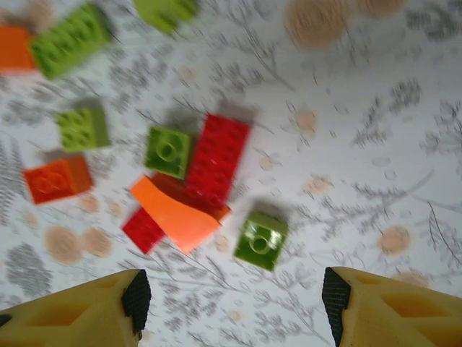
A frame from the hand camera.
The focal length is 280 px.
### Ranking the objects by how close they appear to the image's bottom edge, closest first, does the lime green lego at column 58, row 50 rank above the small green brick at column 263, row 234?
no

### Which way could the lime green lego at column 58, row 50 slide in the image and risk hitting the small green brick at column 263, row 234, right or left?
right

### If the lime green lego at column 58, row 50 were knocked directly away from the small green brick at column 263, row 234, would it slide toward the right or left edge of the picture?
left

